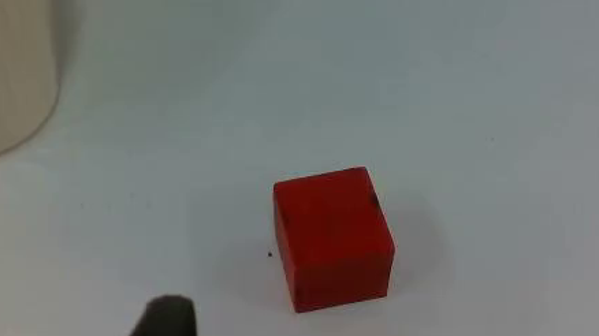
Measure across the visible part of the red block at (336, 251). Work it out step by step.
Physical size ≈ 6.8 cm
Edges: (322, 174), (347, 304)
Apparent size = √((347 - 322)² + (304 - 174)²) = 132 px
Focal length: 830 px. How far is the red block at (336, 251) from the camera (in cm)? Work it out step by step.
Distance from the camera = focal length · physical size / apparent size = 830 · 6.8 / 132 = 42.8 cm
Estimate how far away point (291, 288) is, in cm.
41.6
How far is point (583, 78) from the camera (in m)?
0.52
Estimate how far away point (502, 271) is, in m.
0.43
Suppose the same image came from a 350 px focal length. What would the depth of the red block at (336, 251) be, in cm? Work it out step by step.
Distance from the camera = focal length · physical size / apparent size = 350 · 6.8 / 132 = 18.0 cm
